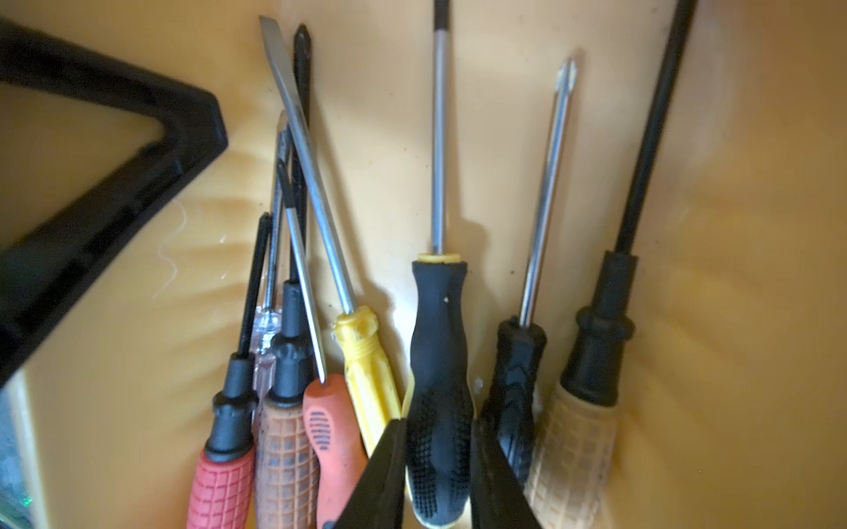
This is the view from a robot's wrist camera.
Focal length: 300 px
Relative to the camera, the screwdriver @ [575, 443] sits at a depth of 90 mm.
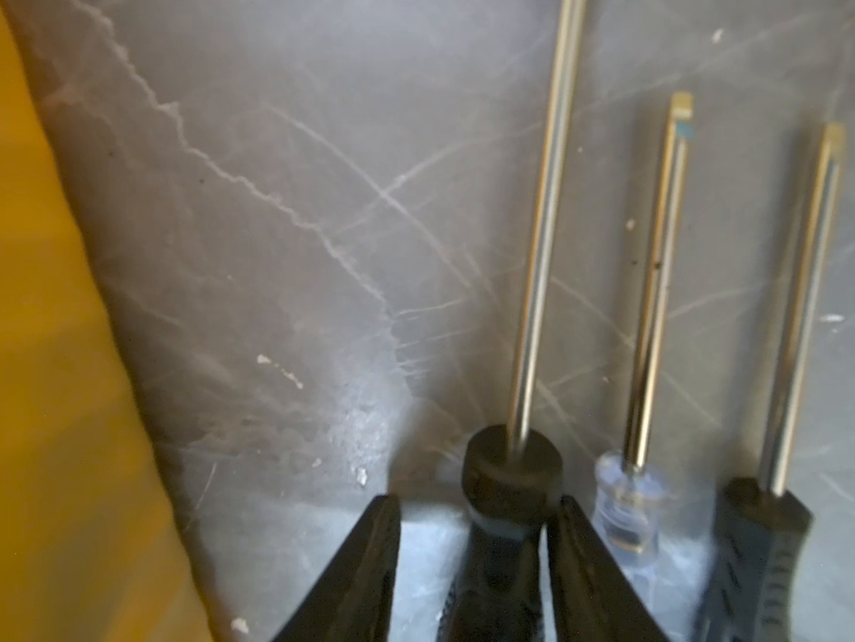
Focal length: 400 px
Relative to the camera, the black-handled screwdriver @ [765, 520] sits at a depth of 81 mm.
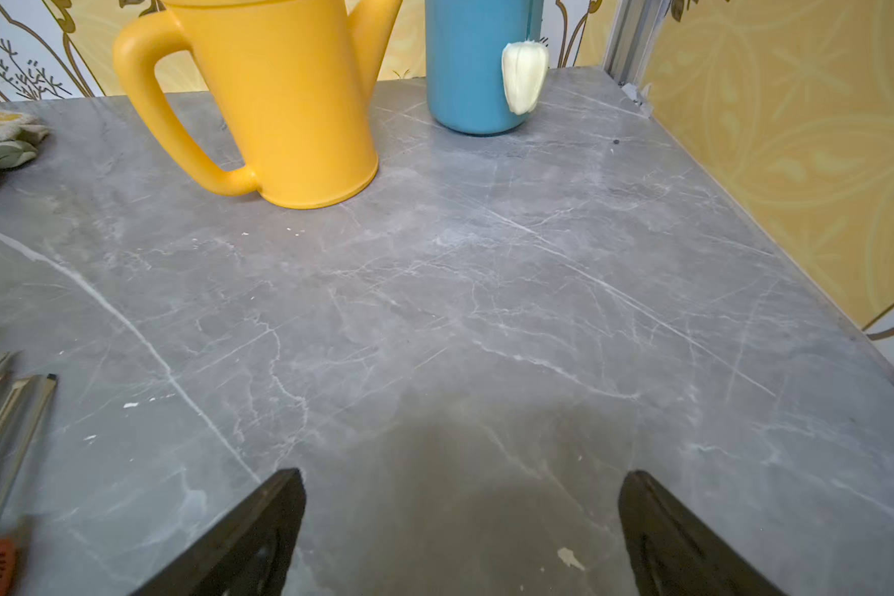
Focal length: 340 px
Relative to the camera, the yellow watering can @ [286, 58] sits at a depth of 186 mm.
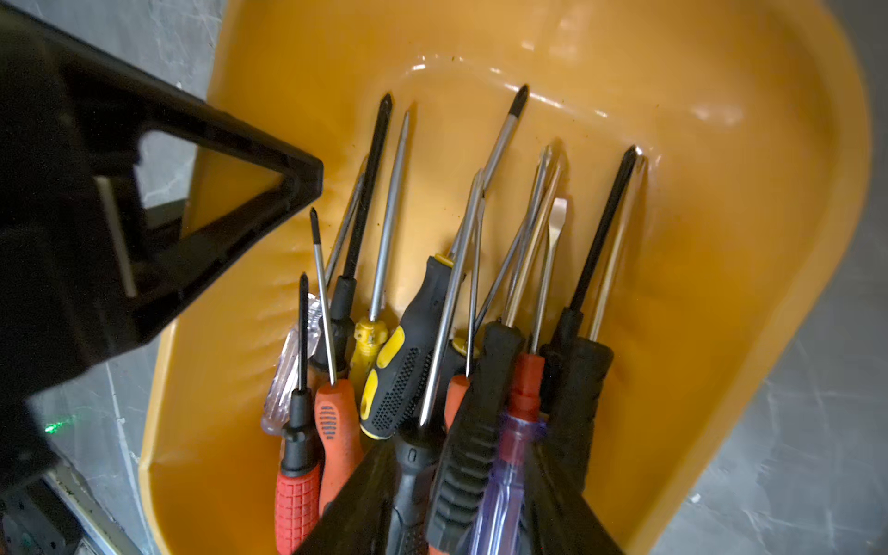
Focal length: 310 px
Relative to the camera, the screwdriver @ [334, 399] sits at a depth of 136 mm.
